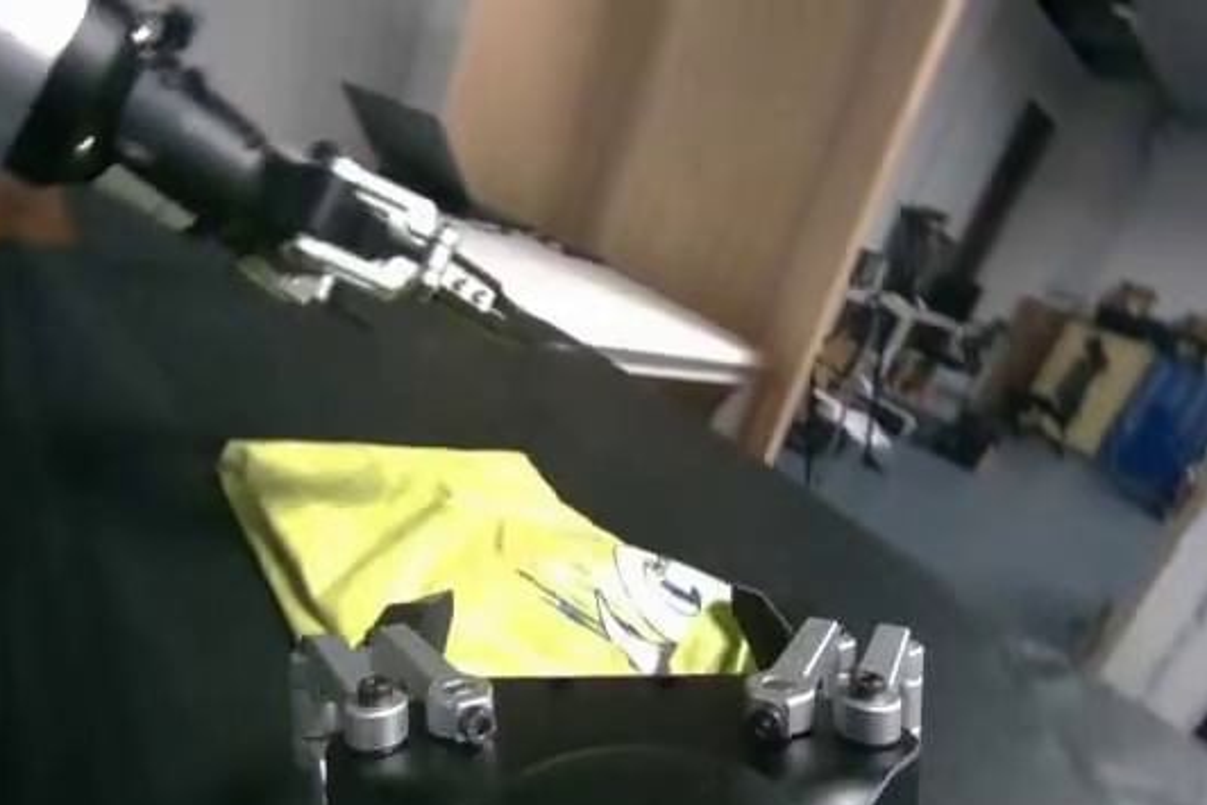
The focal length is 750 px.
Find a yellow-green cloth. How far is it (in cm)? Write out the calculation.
Position in the image: (382, 524)
Edges: (255, 551), (704, 573)
Apparent size = √((704 - 255)² + (573 - 551)²) = 450 px
Real size ≈ 24.7 cm
Depth = focal length · real size / apparent size = 750 · 24.7 / 450 = 41.2 cm
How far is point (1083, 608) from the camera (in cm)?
299.0
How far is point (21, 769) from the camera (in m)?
0.236
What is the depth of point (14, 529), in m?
0.331
